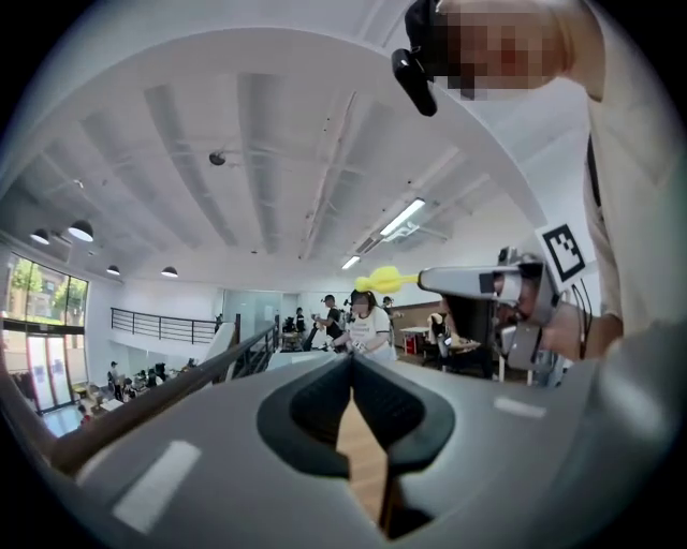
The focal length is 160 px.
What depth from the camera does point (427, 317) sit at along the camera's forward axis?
422.2cm

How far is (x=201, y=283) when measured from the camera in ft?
15.310

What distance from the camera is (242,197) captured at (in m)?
3.079

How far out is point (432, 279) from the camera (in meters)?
0.169

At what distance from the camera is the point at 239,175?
2.481 metres

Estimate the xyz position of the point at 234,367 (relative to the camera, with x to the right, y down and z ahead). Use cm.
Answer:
(-309.1, 250.2, 348.2)

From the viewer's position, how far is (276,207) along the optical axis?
3473 mm

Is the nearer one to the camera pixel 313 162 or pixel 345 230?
pixel 313 162

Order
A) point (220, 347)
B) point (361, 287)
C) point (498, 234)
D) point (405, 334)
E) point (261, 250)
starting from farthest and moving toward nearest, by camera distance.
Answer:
1. point (261, 250)
2. point (405, 334)
3. point (220, 347)
4. point (498, 234)
5. point (361, 287)

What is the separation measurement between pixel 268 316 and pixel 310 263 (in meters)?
2.703

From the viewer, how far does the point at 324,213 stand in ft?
11.266

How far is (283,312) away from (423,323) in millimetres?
4786

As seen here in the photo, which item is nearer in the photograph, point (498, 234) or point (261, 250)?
point (498, 234)

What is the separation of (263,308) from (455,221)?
697.0cm

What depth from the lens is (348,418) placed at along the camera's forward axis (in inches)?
24.75

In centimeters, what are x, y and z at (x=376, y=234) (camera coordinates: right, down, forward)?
(59.5, -89.7, 349.2)

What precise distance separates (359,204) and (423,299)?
121.62 inches

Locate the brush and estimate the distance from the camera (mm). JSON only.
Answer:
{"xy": [377, 281], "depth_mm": 193}
